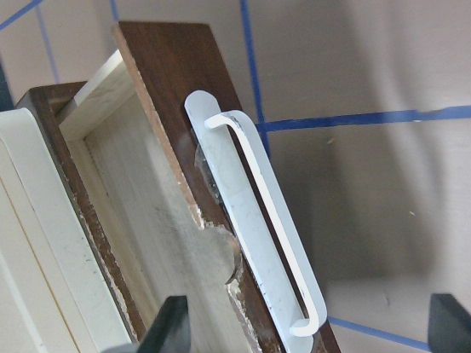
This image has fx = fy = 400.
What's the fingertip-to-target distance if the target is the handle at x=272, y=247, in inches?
around 4.4 inches
